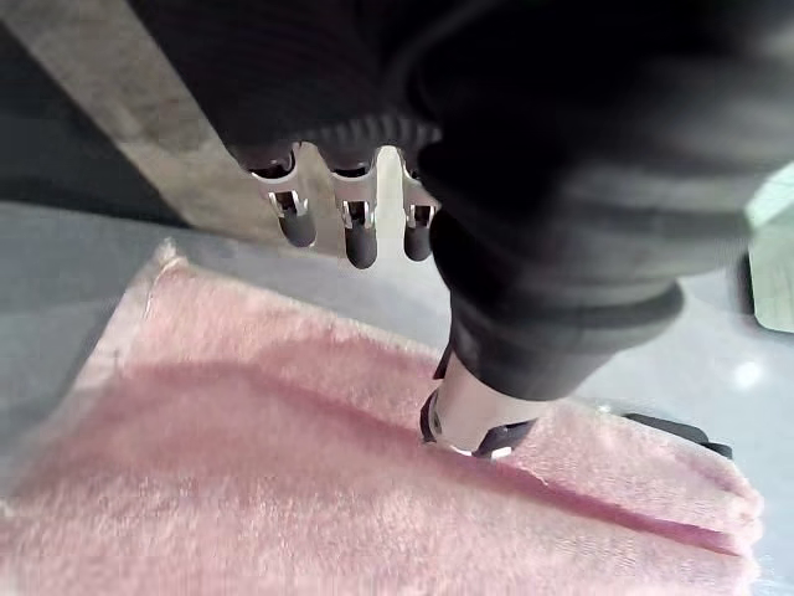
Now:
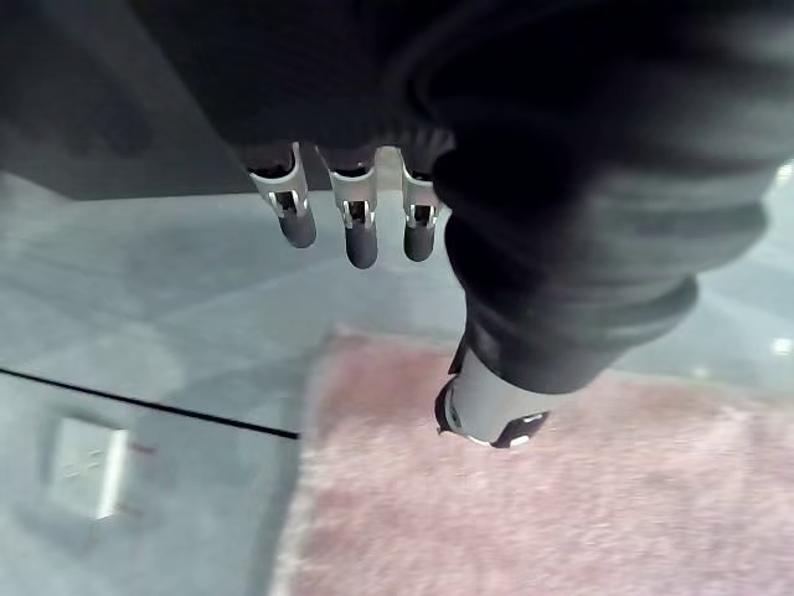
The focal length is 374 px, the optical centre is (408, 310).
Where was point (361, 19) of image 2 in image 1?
on the gripper
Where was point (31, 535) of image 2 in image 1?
out of view
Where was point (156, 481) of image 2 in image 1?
out of view
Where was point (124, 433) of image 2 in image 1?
out of view
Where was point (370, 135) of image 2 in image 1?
on the gripper
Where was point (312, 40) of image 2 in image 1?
on the gripper
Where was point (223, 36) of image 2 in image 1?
on the gripper
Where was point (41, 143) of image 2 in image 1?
out of view
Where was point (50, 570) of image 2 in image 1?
out of view
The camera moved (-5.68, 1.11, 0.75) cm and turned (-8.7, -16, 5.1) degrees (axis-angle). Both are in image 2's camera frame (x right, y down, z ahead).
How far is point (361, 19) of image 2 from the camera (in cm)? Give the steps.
In image 1: it moves with the camera, so can't triangulate
Depth ≈ 5.4 cm
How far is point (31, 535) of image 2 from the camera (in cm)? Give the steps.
In image 1: out of view, so can't triangulate
Depth ≈ 34.0 cm
